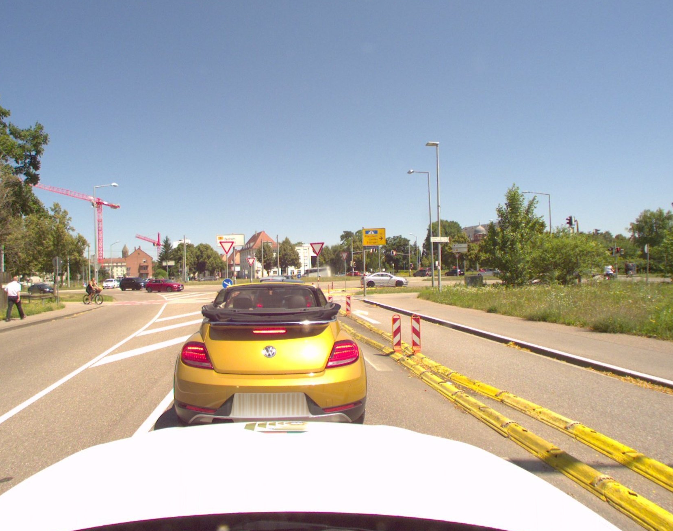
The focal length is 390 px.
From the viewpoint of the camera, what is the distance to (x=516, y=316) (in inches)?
497

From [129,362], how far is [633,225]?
97285 millimetres

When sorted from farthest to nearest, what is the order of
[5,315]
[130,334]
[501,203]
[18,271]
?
[18,271], [501,203], [5,315], [130,334]

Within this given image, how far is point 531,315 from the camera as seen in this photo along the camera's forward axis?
1190cm

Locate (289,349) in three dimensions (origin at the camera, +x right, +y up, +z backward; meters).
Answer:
(-0.44, -0.72, -3.38)

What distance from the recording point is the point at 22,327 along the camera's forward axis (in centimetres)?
1268

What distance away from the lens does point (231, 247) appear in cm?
2082

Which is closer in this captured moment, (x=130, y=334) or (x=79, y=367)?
(x=79, y=367)

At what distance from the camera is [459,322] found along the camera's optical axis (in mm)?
11859

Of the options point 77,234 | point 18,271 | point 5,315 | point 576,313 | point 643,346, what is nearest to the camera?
point 643,346

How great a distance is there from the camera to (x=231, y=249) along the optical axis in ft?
67.5

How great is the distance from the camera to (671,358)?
22.8ft

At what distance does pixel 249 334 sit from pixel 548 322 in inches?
394

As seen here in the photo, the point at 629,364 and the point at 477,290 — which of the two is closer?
the point at 629,364

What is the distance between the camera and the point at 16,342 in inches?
362

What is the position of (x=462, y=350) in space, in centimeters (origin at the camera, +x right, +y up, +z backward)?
(234, -164, -815)

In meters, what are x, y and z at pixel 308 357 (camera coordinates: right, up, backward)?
(-0.27, -0.78, -3.37)

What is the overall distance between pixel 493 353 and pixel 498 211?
19.0 meters

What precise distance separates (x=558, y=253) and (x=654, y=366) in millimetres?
21343

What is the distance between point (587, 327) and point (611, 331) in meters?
0.72

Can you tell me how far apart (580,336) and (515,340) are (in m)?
1.33

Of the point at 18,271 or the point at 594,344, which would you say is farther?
the point at 18,271

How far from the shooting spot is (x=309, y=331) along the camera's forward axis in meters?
3.60
